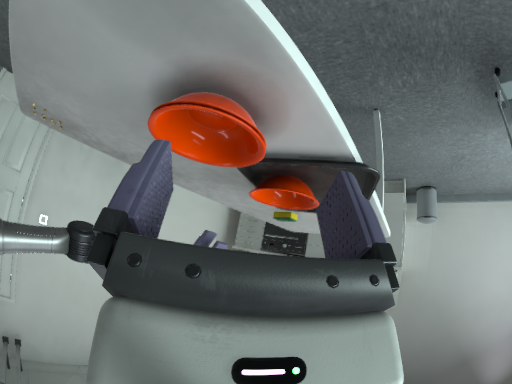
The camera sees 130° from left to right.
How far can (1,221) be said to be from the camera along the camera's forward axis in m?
0.28

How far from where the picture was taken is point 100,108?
308 millimetres

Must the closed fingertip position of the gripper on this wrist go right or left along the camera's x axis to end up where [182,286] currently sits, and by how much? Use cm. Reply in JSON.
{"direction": "left", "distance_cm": 1.8}

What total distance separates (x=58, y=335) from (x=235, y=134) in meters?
2.70

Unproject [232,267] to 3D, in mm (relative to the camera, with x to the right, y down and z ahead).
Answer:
(-7, 22, 63)

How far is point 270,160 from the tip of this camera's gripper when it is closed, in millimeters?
268

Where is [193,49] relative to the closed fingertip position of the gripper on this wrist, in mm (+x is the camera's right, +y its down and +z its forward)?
(-59, -132, 53)

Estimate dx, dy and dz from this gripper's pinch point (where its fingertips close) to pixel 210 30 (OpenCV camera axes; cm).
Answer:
(-3.8, -13.4, 2.9)

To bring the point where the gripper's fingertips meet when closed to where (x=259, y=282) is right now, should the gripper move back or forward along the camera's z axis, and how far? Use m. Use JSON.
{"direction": "back", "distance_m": 0.070}

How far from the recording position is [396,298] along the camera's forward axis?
2053 millimetres

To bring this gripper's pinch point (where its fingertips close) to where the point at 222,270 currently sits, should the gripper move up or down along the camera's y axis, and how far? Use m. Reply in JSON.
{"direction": "down", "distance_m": 0.030}

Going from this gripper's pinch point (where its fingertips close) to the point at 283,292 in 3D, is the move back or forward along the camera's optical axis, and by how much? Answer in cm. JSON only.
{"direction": "back", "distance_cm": 7.1}

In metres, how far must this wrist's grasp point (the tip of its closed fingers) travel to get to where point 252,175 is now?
0.35

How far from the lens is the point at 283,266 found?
0.07m

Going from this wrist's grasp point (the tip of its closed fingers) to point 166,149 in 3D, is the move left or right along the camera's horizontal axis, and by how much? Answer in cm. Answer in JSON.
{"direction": "left", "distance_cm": 4.3}

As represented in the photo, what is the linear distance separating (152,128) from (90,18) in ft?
0.52

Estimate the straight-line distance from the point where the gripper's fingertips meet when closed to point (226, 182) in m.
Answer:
0.48

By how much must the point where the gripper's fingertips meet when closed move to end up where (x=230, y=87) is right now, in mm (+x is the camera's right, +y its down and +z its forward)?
(-27, -111, 105)

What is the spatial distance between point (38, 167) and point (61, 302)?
1316mm

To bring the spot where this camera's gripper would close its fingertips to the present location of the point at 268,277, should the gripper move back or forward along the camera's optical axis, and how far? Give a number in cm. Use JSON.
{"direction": "back", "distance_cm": 6.8}
